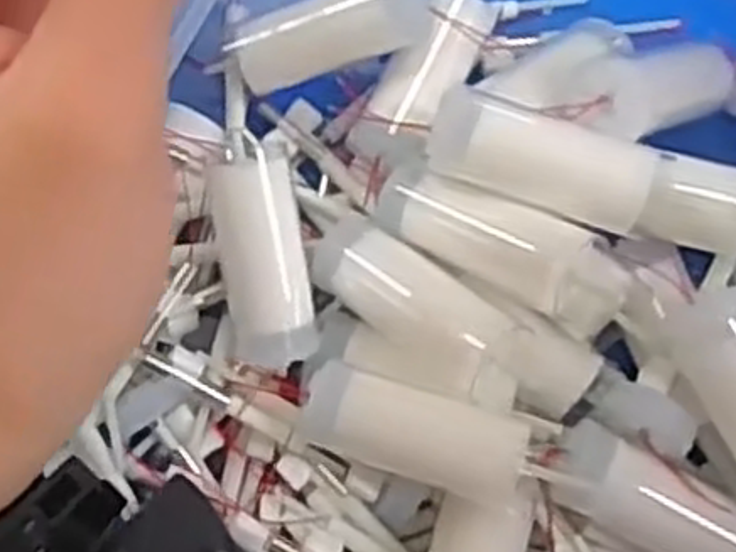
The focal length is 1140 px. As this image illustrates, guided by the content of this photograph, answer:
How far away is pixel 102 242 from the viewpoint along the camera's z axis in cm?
16.1

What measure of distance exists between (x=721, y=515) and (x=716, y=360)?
0.036 m

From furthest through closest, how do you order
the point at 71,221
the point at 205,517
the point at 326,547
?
the point at 326,547 > the point at 205,517 > the point at 71,221

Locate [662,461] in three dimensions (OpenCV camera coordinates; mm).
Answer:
(66, 43, 285)

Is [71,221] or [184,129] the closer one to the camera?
[71,221]

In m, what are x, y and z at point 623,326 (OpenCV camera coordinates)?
(0.060, 0.012, 0.297)

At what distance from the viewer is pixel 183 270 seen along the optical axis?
10.82 inches

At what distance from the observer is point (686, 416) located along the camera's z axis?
0.285m

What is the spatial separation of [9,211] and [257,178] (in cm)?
11.7

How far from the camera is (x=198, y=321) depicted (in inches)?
11.28

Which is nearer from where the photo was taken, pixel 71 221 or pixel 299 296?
pixel 71 221

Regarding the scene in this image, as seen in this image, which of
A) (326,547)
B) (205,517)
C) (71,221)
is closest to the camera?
(71,221)

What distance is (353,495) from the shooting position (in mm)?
282

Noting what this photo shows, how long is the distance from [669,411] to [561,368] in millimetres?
25

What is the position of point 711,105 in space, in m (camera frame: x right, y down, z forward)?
(0.086, -0.044, 0.318)

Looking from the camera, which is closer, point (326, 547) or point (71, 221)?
point (71, 221)

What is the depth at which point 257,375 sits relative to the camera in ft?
0.950

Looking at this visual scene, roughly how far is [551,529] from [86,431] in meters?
0.112

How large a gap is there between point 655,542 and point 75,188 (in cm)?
18.2

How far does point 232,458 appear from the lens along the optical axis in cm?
28.8

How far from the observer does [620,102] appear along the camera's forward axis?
0.283 meters

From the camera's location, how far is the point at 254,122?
0.309 m

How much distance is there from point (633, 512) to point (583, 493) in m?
0.013
